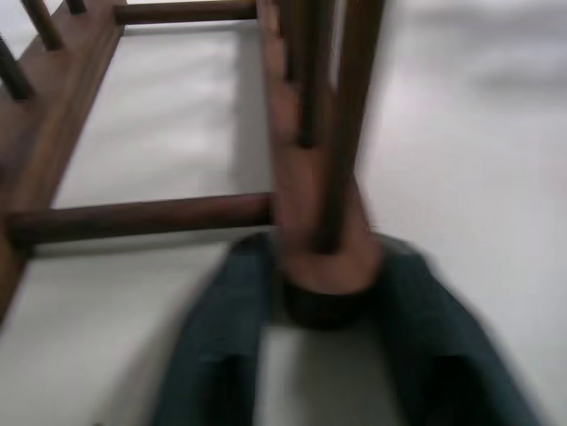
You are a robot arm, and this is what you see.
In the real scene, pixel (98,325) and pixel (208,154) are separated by 7cm, point to point.
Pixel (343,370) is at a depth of 8cm.
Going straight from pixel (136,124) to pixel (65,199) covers 4cm.
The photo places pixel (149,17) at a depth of 18cm.
